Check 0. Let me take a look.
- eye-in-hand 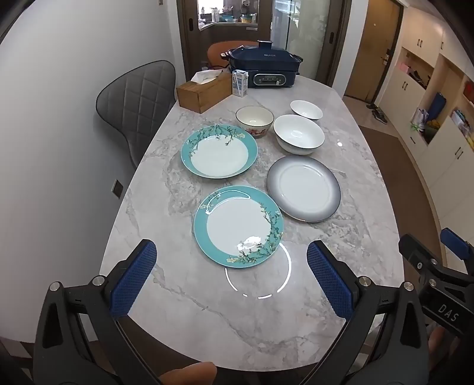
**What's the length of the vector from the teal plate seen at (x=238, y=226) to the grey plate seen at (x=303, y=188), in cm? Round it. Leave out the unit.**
20

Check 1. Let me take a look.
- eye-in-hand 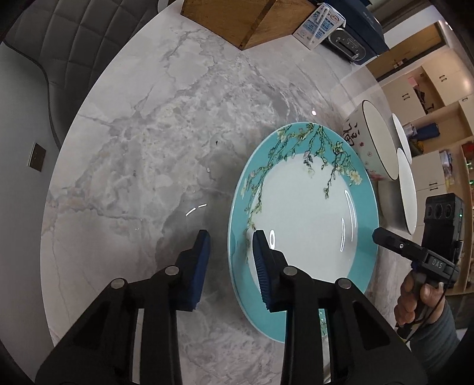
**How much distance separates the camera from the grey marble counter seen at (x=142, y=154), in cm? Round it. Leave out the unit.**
9

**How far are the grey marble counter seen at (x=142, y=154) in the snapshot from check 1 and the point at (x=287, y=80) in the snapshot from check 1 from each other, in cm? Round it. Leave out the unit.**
15

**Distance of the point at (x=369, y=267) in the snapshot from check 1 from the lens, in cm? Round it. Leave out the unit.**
13

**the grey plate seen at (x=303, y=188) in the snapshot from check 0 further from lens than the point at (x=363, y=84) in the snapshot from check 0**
No.

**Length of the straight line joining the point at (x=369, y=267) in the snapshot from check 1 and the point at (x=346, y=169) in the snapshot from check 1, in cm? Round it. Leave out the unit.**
10

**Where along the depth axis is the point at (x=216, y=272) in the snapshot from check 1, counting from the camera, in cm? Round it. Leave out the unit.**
10

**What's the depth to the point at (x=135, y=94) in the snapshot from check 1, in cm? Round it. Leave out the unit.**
9

